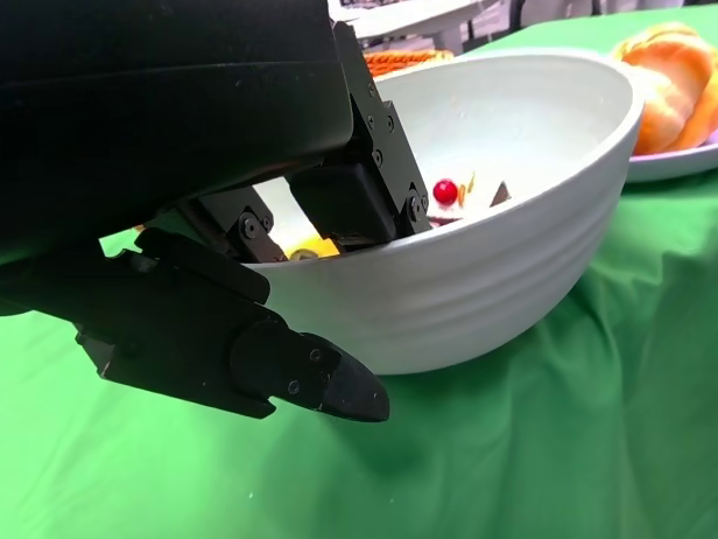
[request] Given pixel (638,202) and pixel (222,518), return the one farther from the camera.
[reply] pixel (638,202)
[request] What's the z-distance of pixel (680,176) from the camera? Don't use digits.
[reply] twenty-seven centimetres
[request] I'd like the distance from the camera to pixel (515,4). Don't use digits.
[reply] one hundred forty-eight centimetres
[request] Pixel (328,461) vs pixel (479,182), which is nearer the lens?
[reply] pixel (328,461)
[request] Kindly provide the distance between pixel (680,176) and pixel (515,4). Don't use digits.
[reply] one hundred fifty centimetres
